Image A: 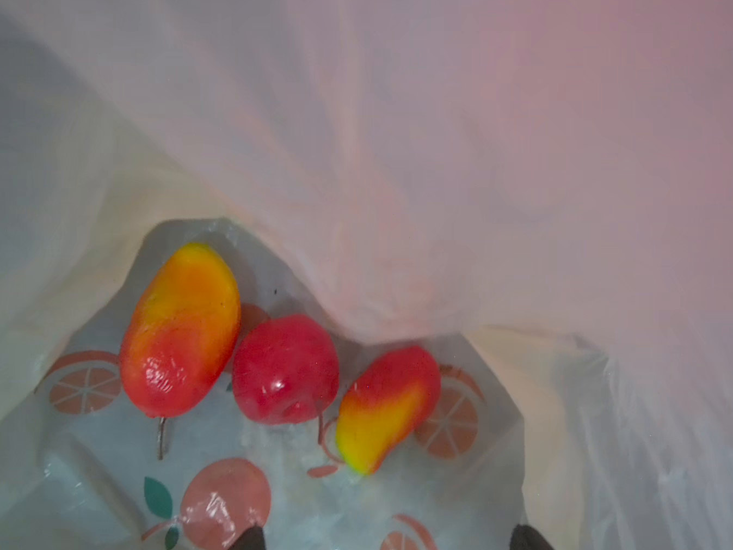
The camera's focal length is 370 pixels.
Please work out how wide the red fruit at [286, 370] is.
6.0 cm
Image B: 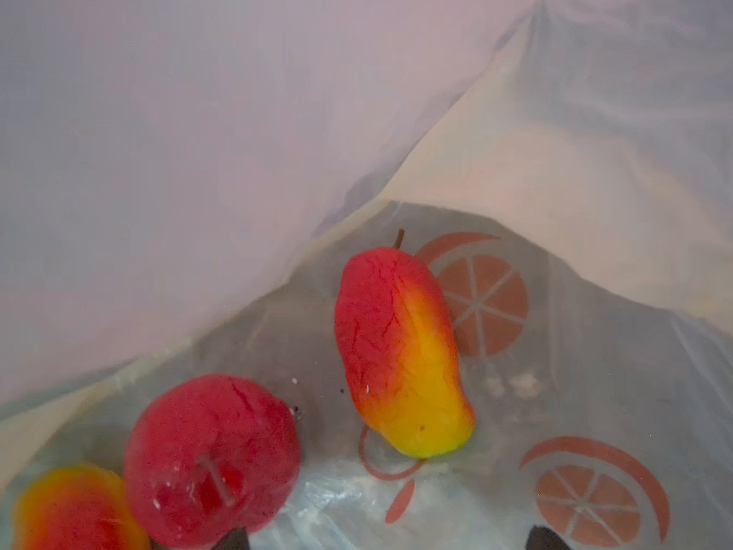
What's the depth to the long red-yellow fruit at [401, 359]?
13.7 cm
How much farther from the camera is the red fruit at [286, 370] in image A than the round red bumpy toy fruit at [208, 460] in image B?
6.6 cm
